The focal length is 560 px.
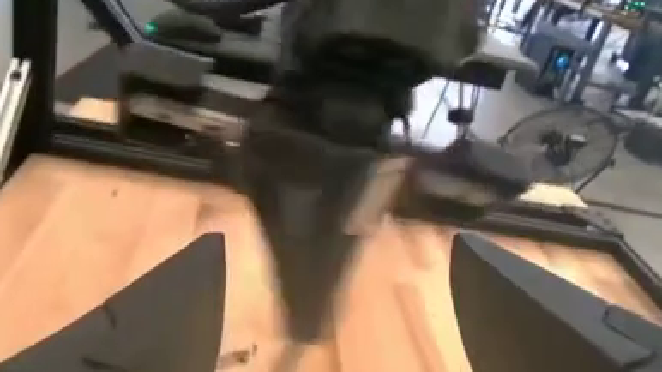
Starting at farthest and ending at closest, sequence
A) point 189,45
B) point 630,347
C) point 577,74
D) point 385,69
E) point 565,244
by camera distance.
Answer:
point 577,74 → point 189,45 → point 565,244 → point 385,69 → point 630,347

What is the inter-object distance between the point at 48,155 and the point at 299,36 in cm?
49.4

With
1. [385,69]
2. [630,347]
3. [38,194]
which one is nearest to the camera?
[630,347]

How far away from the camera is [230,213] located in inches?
23.37

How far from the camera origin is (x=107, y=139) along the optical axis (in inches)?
24.90

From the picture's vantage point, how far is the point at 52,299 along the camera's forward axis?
1.400ft

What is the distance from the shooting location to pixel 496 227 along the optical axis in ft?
2.33

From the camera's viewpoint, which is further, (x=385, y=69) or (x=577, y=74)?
(x=577, y=74)

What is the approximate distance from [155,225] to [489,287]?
493 mm

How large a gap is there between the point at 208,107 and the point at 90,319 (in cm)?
16.2

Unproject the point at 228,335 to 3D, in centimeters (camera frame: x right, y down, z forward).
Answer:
(-8.2, 11.9, 44.5)

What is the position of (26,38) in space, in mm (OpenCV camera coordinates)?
(-308, -149, 535)

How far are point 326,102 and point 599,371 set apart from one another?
167 millimetres

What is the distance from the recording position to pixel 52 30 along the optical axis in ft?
1.76

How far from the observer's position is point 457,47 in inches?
7.83

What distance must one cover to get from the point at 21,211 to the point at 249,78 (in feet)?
1.64

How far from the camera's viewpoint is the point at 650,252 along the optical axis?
8.938 feet

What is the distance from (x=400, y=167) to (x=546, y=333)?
0.16m

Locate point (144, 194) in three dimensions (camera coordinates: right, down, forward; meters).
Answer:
(-0.200, 0.009, 0.586)

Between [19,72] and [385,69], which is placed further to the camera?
[19,72]

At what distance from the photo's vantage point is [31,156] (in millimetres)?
592

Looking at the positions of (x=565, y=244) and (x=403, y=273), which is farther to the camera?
(x=565, y=244)

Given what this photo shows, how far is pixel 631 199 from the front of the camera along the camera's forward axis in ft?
10.65
